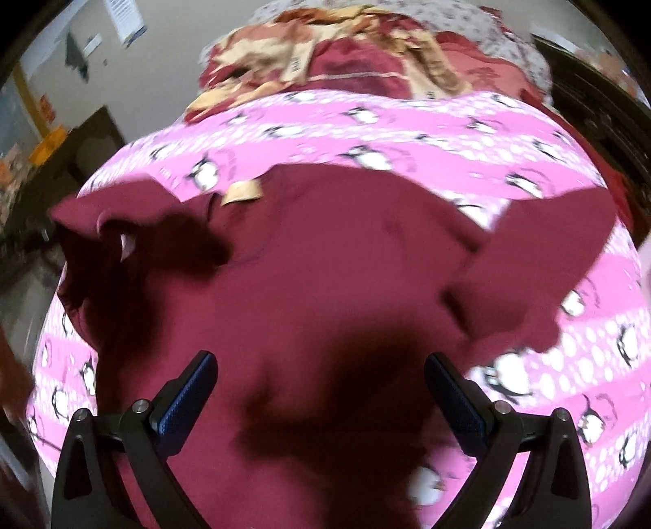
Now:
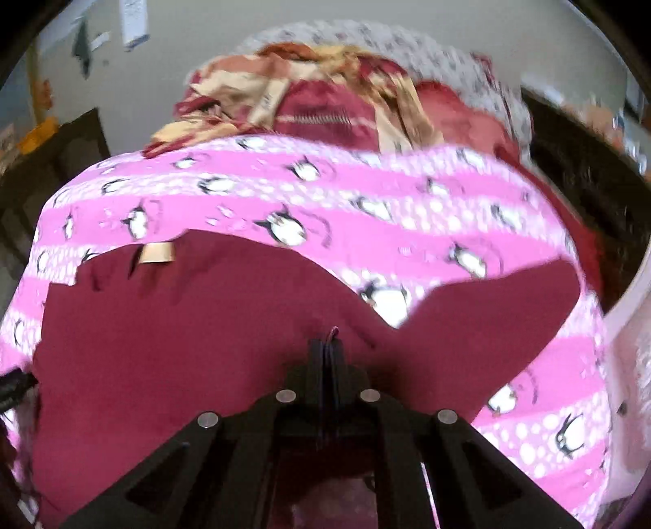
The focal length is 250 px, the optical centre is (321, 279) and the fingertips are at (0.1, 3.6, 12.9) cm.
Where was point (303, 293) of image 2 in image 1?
[406, 208]
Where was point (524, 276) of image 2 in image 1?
[576, 196]
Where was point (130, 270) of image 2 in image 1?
[207, 216]
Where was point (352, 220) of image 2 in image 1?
[425, 151]
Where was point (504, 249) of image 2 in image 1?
[552, 176]
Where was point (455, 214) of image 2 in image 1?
[505, 147]
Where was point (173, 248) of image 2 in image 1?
[260, 185]
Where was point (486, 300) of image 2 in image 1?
[551, 214]
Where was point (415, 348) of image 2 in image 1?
[504, 254]
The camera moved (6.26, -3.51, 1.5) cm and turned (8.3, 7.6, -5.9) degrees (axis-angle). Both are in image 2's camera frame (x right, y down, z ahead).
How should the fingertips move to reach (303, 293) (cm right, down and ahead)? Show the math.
Match in image 1: (406, 208)
Lens distortion: too large to triangulate
Estimated depth ≈ 19.3 cm
Right of the camera = (x - centre x) × depth / focal length = (303 - 321) × 19.3 / 250 = -1.4 cm
Down from the camera = (y - centre y) × depth / focal length = (293 - 279) × 19.3 / 250 = 1.1 cm
From the fingertips = (right, down, depth) - fingertips = (-1.4, 1.1, 19.3) - (0.1, 3.6, 12.9) = (-1.5, -2.5, 6.4) cm
Between the fingers? no
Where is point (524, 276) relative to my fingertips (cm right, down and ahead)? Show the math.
Match in image 1: (576, 196)
Lens distortion: too large to triangulate
Estimated depth ≈ 19.6 cm
Right of the camera ≈ 21.1 cm
Down from the camera ≈ -0.3 cm
From the fingertips = (right, down, depth) - fingertips = (21.1, -0.3, 19.6) - (0.1, 3.6, 12.9) = (21.0, -3.9, 6.7) cm
Between the fingers? no
